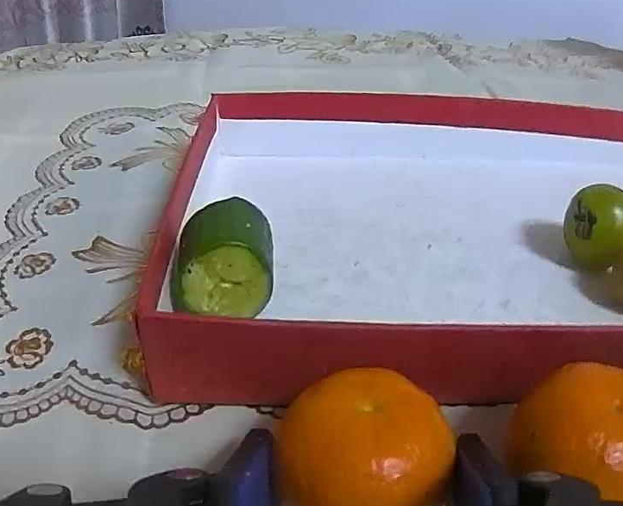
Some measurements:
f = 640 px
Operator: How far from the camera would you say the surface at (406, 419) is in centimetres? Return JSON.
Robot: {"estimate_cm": 13.8}
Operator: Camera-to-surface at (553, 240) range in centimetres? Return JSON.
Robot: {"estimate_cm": 27.1}
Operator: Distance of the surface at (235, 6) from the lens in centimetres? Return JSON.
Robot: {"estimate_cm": 122.9}
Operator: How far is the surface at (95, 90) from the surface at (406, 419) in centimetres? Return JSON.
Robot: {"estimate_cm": 39.2}
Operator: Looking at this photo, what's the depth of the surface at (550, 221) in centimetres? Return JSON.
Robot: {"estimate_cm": 28.5}
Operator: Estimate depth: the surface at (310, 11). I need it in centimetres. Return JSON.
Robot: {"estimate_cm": 119.2}
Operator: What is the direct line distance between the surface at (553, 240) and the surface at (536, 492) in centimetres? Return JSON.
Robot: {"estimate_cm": 19.2}
